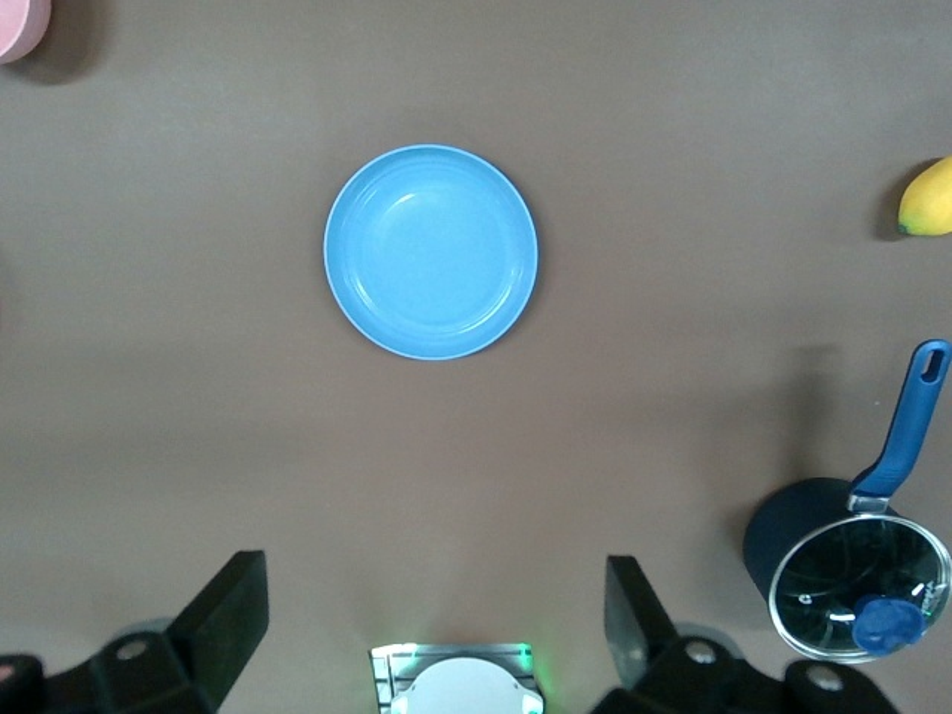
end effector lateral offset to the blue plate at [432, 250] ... 1.2 in left
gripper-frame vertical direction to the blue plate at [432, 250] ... up
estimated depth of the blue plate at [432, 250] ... 21.6 in
